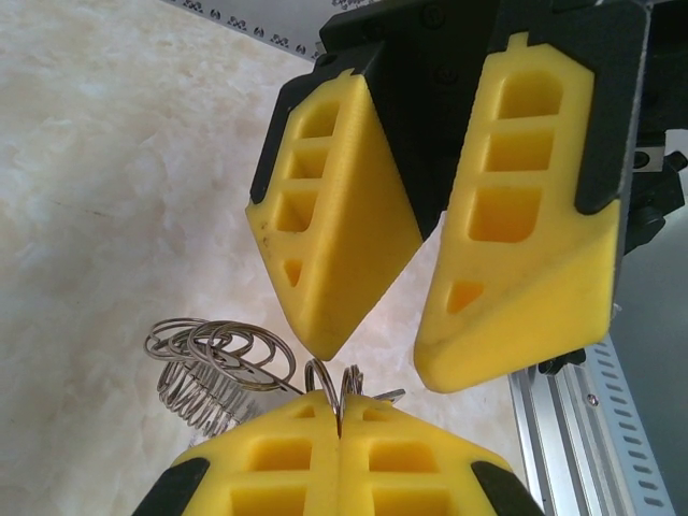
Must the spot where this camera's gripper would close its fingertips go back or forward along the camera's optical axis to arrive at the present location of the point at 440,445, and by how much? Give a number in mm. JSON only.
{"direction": "back", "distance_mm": 25}

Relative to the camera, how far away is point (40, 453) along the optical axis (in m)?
0.199

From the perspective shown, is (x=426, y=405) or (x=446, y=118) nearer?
(x=446, y=118)

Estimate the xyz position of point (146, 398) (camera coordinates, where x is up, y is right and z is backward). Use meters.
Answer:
(-0.074, -0.103, -0.229)

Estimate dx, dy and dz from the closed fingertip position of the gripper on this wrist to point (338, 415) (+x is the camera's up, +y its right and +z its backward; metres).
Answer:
(0.005, -0.001, 0.013)

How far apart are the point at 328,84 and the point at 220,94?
0.345 meters

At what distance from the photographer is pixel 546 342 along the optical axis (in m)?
0.073

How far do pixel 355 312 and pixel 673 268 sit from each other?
0.587m

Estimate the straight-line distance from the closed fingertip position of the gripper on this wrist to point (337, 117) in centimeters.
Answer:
6.7

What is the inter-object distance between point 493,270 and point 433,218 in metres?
0.076

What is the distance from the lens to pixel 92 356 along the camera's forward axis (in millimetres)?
231

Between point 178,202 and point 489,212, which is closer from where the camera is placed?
point 489,212

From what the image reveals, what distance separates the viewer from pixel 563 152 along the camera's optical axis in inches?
2.66

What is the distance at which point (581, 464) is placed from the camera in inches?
11.97

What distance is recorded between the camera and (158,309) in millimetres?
260

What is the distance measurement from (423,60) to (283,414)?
93 mm

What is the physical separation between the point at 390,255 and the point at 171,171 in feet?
0.875

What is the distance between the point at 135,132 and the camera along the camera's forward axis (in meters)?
0.339

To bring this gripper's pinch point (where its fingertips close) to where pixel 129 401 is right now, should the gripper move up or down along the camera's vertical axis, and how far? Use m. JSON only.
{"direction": "down", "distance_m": 0.041}

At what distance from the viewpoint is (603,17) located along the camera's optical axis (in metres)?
0.072

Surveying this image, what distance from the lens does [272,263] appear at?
0.092m

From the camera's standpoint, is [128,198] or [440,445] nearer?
[440,445]

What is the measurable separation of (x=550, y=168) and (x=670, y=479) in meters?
0.388

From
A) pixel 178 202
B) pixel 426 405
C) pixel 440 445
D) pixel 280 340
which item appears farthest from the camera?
pixel 178 202

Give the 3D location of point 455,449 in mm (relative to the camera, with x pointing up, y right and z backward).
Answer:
(-30, 19, -67)

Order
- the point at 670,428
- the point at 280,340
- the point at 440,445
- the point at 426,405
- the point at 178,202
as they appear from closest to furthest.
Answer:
the point at 440,445
the point at 280,340
the point at 426,405
the point at 178,202
the point at 670,428

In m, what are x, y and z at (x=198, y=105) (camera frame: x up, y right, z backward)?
(0.143, -0.127, -0.386)
